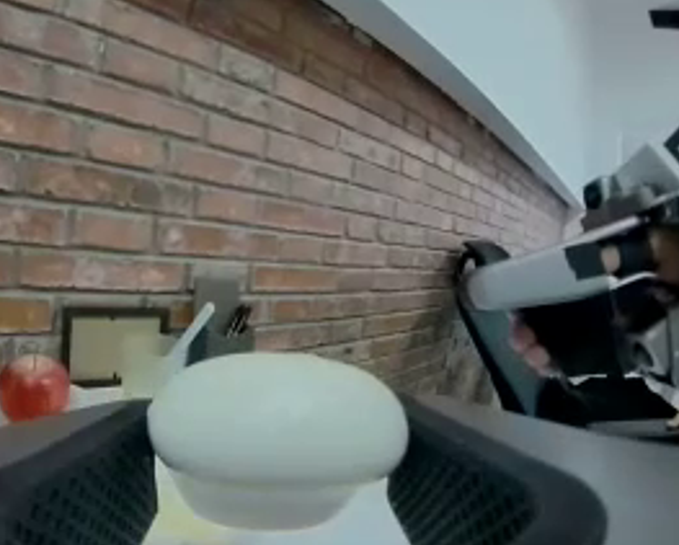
So is the soap @ column 277, row 432 further from the camera than 130 millimeters, would you say? -> No.
So is point column 303, row 16 further from the camera than 400 millimeters, would you say? -> Yes.
So is point column 86, row 383 further from the camera than 1000 millimeters, would you say? -> No.
So is point column 287, row 458 further from the camera than 48 millimeters, would you say? -> Yes.
So is point column 140, row 257 further from the camera than 250 millimeters, would you say? -> Yes.
